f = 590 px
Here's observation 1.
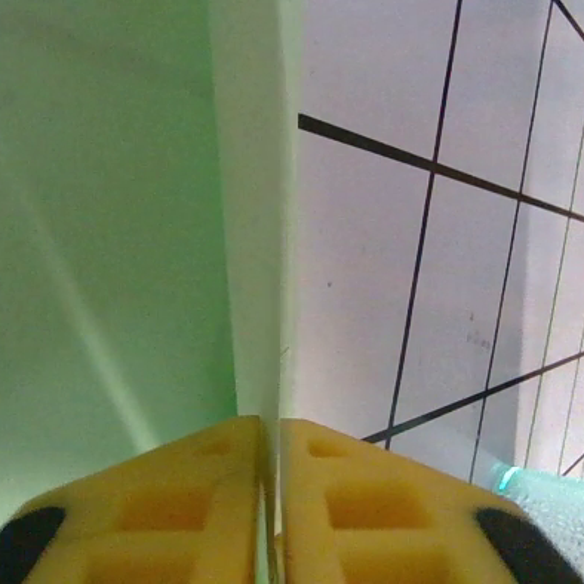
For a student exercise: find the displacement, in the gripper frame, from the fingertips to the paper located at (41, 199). Move 3.9 cm left, 3.3 cm up and 2.4 cm forward.
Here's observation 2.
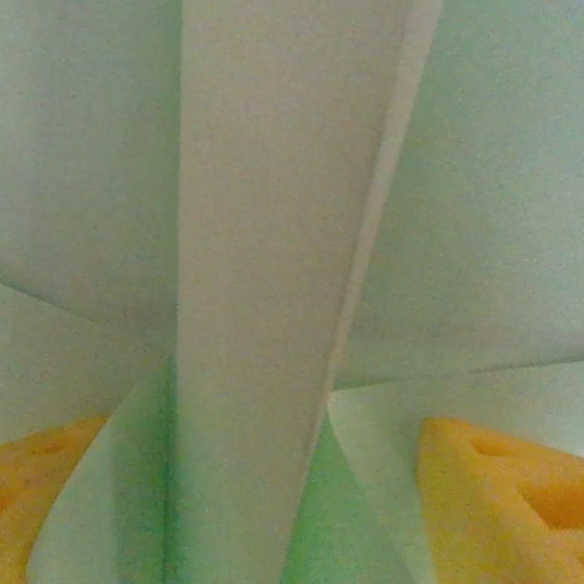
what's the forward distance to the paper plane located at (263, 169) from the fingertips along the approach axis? Around 1.6 cm forward.
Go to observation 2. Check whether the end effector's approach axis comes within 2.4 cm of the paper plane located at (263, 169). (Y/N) N.
